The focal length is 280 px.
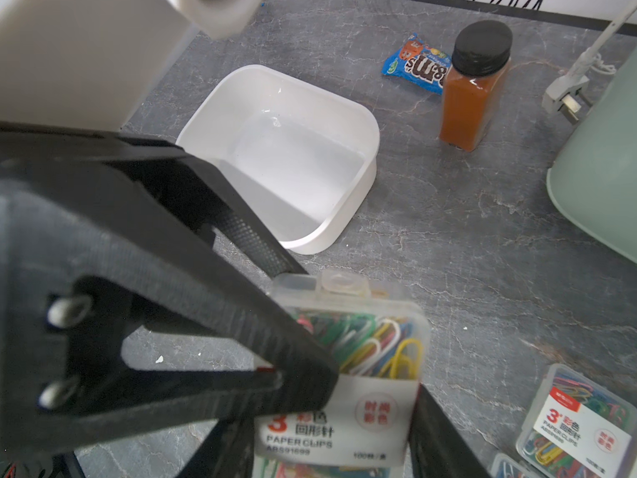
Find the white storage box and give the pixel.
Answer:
[355, 203]

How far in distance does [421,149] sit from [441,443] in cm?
30.4

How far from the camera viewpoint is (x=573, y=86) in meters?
0.239

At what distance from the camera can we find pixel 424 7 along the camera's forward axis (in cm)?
38.7

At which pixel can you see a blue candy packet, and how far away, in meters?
[414, 65], 0.337 meters

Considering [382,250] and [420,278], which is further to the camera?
[382,250]

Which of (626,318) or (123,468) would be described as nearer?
(626,318)

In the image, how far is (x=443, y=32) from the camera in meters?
0.362

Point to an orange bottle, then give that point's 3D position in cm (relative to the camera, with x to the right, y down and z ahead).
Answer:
(474, 86), at (13.2, -12.0, 22.8)

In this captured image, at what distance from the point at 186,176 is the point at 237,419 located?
0.075 metres

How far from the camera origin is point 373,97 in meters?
0.365

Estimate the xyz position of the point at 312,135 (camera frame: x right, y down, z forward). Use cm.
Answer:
(-0.7, -12.9, 37.4)

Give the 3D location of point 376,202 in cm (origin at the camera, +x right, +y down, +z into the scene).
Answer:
(6.7, -3.9, 31.7)

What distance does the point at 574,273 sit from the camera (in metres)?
0.233

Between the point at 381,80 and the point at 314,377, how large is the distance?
0.386 m

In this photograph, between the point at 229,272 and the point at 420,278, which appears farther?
the point at 420,278

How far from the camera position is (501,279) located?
0.251m

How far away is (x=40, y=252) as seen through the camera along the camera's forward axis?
54 mm

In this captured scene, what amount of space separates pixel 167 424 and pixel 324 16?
536 mm

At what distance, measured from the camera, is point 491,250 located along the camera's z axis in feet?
0.857
